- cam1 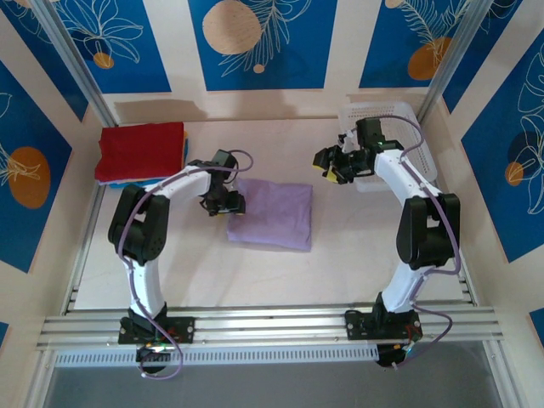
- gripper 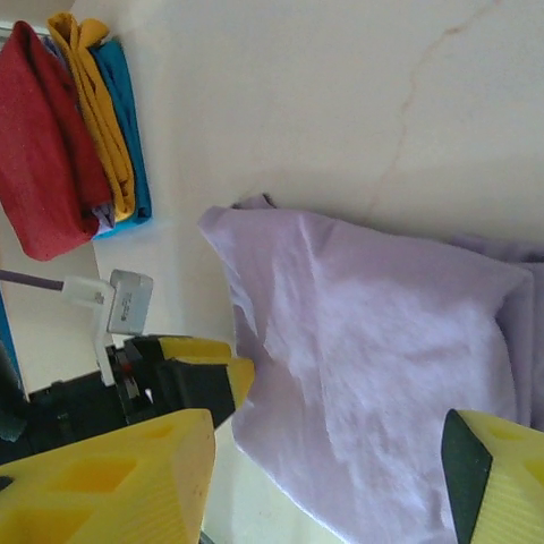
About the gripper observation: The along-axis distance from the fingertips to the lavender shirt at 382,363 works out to 0.113 m.
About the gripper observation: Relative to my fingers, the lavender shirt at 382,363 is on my right.
